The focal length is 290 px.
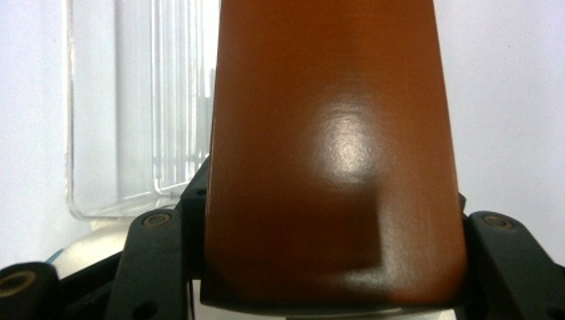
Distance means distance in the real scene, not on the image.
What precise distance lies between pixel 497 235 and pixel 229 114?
71 millimetres

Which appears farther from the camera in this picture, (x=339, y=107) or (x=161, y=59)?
(x=161, y=59)

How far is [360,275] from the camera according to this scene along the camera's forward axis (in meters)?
0.07

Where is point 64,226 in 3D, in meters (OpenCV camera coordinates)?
(-0.182, 0.055, 0.240)

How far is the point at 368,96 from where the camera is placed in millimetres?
72

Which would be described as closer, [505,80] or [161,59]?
[505,80]

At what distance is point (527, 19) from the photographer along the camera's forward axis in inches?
7.27

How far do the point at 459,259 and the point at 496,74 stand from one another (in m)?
0.17

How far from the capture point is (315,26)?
0.07 m

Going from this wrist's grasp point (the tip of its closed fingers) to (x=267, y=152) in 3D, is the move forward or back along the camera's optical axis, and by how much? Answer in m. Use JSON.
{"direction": "back", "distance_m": 0.043}

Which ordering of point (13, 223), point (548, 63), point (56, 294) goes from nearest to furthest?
point (56, 294) → point (548, 63) → point (13, 223)

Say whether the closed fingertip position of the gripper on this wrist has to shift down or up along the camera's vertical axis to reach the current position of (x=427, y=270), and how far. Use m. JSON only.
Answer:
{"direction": "down", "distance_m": 0.018}

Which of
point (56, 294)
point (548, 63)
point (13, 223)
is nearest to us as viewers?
point (56, 294)

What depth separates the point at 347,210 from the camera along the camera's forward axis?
0.07 meters

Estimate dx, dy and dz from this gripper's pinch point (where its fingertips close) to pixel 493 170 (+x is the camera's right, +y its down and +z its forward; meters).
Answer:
(0.130, -0.001, 0.077)

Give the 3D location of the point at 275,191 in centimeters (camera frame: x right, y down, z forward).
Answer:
(-0.2, 0.7, 7.0)

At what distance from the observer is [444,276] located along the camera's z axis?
0.220 ft

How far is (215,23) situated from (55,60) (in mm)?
140

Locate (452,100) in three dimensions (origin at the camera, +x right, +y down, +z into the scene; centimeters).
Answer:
(11.4, -4.0, 19.3)

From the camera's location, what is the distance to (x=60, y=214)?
240 millimetres

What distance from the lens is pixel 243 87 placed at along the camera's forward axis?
7.2 centimetres

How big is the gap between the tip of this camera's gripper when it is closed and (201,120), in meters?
0.13

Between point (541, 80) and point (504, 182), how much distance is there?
0.07 m

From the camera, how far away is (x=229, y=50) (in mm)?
73

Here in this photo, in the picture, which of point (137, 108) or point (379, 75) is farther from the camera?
point (137, 108)

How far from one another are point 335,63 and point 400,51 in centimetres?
1.8

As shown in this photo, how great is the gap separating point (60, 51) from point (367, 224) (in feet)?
0.93
